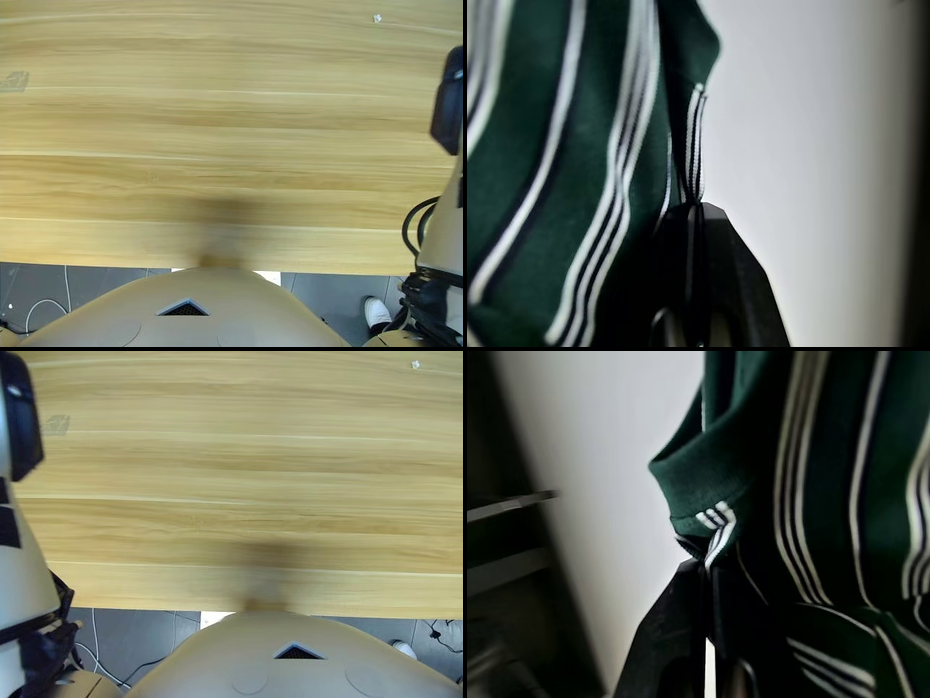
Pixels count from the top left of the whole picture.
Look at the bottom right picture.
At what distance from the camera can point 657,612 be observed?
0.064 meters

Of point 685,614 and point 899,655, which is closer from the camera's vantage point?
point 685,614

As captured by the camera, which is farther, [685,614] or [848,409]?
[848,409]

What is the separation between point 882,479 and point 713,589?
8.8 centimetres

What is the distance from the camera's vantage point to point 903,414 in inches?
3.51

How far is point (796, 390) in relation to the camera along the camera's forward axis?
0.093 meters

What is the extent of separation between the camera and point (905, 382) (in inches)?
3.37

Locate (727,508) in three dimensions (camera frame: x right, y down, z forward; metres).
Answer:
(0.009, -0.011, 0.078)

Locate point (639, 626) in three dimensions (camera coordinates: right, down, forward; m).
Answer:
(-0.017, 0.025, 0.061)

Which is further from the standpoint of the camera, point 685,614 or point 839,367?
point 839,367

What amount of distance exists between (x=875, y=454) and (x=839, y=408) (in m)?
0.025

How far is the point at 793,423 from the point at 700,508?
2.24 inches

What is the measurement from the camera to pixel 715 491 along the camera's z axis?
7.8cm

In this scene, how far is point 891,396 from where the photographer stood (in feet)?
0.292

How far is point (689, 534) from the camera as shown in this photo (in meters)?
0.085

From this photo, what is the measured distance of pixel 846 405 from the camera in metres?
0.094
